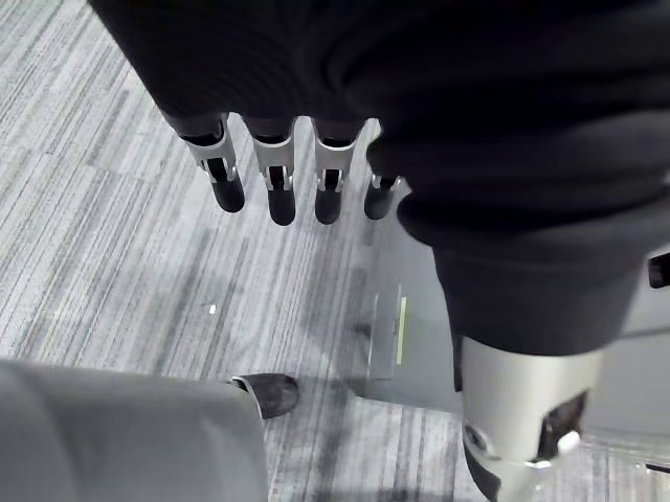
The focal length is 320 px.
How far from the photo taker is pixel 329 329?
0.518 meters

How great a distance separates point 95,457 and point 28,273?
1.672 ft

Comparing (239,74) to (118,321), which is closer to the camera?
(239,74)

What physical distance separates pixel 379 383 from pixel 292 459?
16.6 cm

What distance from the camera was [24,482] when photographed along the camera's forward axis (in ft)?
0.350

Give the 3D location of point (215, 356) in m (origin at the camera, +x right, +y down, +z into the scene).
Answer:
(-0.194, 0.144, 0.480)

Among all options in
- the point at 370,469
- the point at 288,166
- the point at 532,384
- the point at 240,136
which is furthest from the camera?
the point at 240,136

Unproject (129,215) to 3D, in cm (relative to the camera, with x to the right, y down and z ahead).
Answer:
(-35.5, -7.4, 52.6)

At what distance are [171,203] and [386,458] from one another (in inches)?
21.21

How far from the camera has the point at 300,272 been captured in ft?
1.773

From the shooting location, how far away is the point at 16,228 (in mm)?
492

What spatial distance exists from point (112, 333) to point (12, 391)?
41.8 centimetres

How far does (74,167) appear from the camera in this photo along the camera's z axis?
538 mm

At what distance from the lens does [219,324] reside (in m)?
0.494

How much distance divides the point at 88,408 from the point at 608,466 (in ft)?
2.430

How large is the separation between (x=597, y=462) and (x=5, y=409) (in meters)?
0.746

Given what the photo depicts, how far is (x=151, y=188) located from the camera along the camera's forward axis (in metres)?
0.546

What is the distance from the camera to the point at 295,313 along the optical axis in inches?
20.39

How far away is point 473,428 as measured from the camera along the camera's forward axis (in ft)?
0.261

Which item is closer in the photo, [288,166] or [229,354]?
[288,166]

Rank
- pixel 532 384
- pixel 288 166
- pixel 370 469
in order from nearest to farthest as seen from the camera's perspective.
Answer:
1. pixel 532 384
2. pixel 288 166
3. pixel 370 469

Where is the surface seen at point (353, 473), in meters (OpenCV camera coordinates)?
(0.014, 0.310, 0.463)

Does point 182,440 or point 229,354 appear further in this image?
point 229,354
